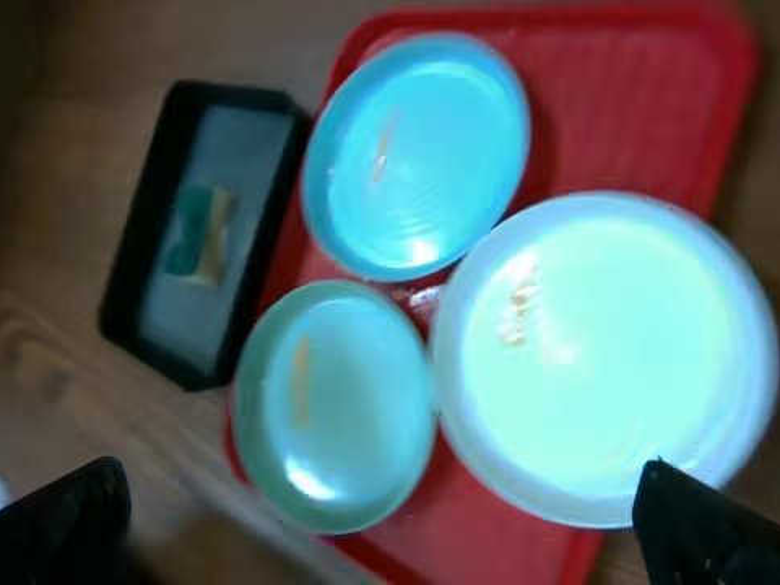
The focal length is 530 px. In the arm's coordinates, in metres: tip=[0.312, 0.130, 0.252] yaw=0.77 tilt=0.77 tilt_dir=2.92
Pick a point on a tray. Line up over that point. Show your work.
Tray: pixel (637, 72)
Spot straight below the gripper: (580, 423)
Gap right in the picture ~ 0.048 m
Gap up in the picture ~ 0.218 m
Picture right, in the arm's axes = (cos(yaw), sin(yaw)) = (cos(0.77), sin(0.77)) = (0.718, 0.696)
Picture up, in the arm's axes = (-sin(yaw), cos(yaw)) = (-0.696, 0.718)
Move = gap right * picture right + gap up * picture up = 0.048 * (0.718, 0.696) + 0.218 * (-0.696, 0.718) = (-0.117, 0.190) m
Target = tip + move = (0.312, 0.130) + (-0.117, 0.190) = (0.195, 0.320) m
Length of the move = sqrt((-0.117)**2 + 0.190**2) = 0.223 m
Lined up before moving (within 0.02 m)? 0.223 >= 0.02, so no
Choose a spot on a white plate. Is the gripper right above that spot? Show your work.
White plate: pixel (605, 335)
Spot straight below the gripper: (580, 423)
Gap right in the picture ~ 0.018 m
Gap up in the picture ~ 0.053 m
Picture right, in the arm's axes = (cos(yaw), sin(yaw)) = (cos(0.77), sin(0.77)) = (0.718, 0.696)
Picture up, in the arm's axes = (-sin(yaw), cos(yaw)) = (-0.696, 0.718)
Move = gap right * picture right + gap up * picture up = 0.018 * (0.718, 0.696) + 0.053 * (-0.696, 0.718) = (-0.024, 0.051) m
Target = tip + move = (0.312, 0.130) + (-0.024, 0.051) = (0.288, 0.181) m
Length of the move = sqrt((-0.024)**2 + 0.051**2) = 0.056 m
Lined up (within 0.02 m)? 0.056 >= 0.02, so no
